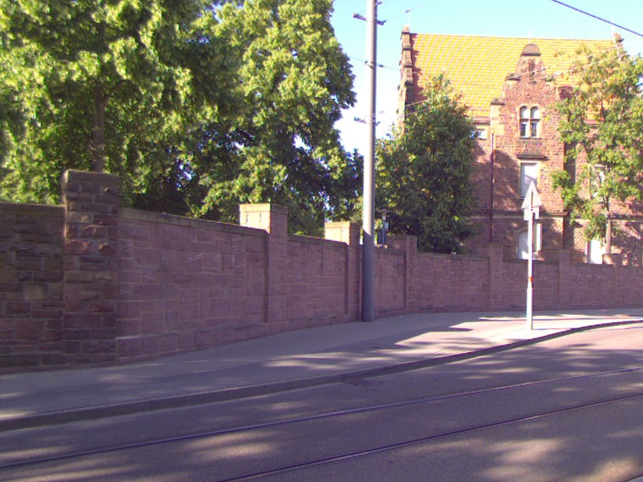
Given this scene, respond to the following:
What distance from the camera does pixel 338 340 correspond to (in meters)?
11.9

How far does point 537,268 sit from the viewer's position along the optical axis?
2586 cm

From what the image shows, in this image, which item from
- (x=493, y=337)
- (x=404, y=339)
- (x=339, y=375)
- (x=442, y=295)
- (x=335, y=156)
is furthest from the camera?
(x=335, y=156)

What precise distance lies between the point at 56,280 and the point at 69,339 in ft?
2.76

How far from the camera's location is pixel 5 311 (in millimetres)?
8787

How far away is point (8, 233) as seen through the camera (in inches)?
348

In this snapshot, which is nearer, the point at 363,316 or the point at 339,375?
the point at 339,375

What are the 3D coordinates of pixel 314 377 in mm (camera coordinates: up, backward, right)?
(-1905, -8706, -89)

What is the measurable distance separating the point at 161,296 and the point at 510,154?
37.0 metres

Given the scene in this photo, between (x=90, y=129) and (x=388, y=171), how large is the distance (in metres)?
12.3

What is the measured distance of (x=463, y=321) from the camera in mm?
17003

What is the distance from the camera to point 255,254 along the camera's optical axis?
1288 centimetres

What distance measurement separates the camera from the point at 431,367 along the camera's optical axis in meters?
9.70

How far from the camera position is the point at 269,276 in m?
13.1

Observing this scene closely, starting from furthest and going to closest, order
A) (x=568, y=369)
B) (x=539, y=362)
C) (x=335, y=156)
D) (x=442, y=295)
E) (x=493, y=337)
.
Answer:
(x=335, y=156) → (x=442, y=295) → (x=493, y=337) → (x=539, y=362) → (x=568, y=369)

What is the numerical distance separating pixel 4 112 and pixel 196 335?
8748 mm

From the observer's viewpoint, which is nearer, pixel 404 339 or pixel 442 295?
pixel 404 339

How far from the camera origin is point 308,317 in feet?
48.2

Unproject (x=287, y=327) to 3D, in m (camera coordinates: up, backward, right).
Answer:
(-1.87, -13.58, -0.74)

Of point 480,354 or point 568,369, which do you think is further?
point 480,354

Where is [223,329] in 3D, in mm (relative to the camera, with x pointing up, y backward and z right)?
(-1616, -11640, -1833)

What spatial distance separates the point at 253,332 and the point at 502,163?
34293 millimetres

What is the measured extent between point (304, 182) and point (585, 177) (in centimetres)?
2201
